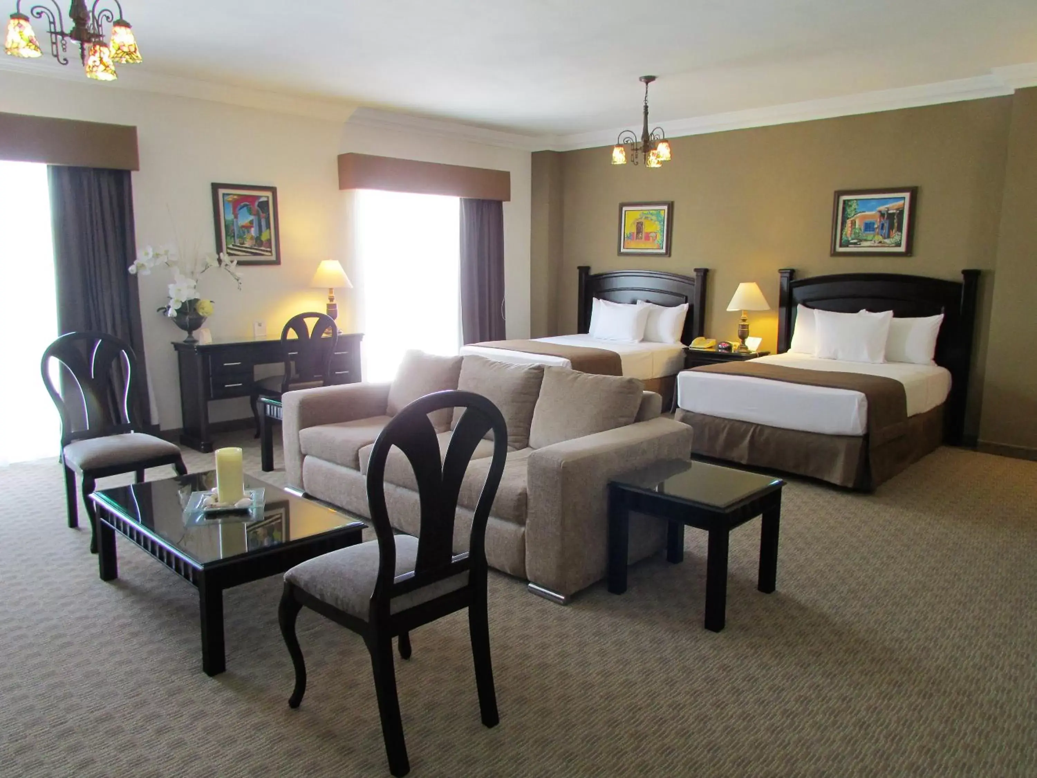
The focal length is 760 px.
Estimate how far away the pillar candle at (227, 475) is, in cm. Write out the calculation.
Endpoints: (228, 447), (231, 504)
Physical size ≈ 22.0 cm
Apparent size = √((231 - 228)² + (504 - 447)²) = 57 px
Distance from the camera = focal length · physical size / apparent size = 760 · 22.0 / 57 = 293.3 cm
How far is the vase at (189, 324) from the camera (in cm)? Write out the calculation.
Endpoints: (178, 309), (196, 342)
Physical size ≈ 25.8 cm
Apparent size = √((196 - 178)² + (342 - 309)²) = 38 px
Distance from the camera = focal length · physical size / apparent size = 760 · 25.8 / 38 = 516.0 cm
